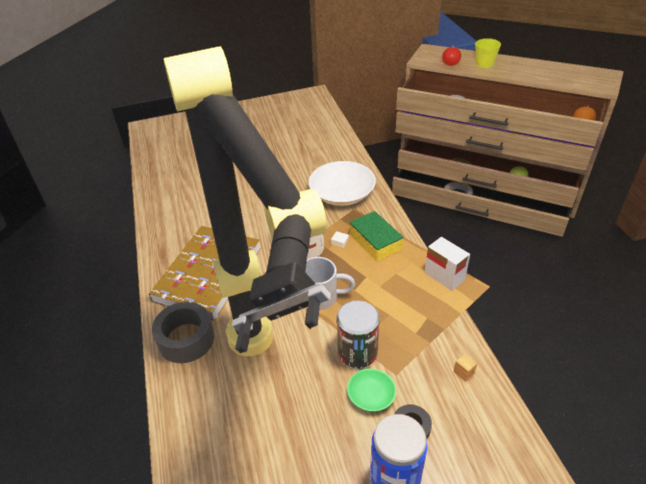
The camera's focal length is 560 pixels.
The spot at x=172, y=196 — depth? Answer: About 141.9 centimetres.
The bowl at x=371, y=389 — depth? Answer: About 99.6 centimetres.
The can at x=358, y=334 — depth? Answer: About 95.7 centimetres.
